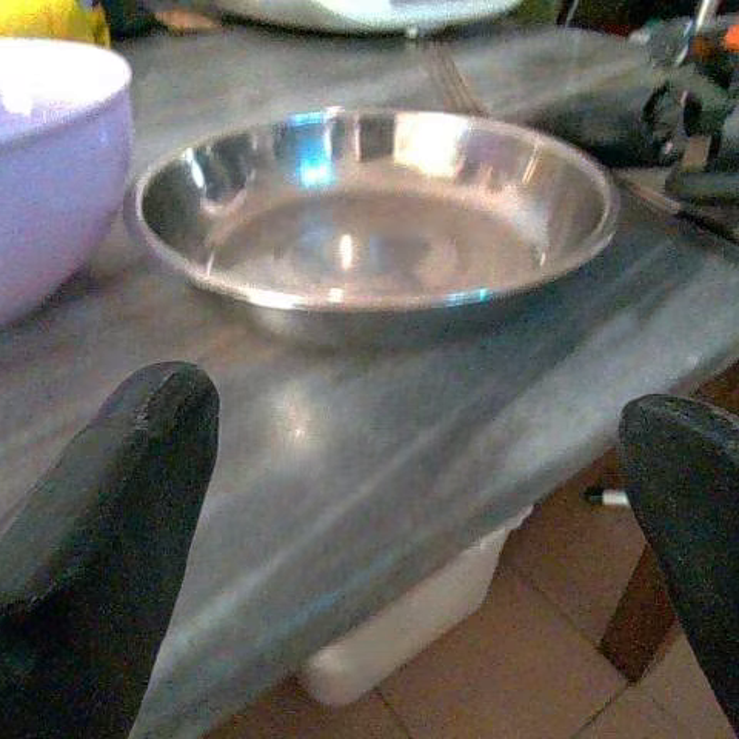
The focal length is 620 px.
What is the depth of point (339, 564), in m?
0.127
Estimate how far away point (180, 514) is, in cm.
8.4
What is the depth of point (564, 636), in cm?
84.1
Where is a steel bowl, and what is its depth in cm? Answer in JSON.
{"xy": [379, 224], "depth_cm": 23.6}
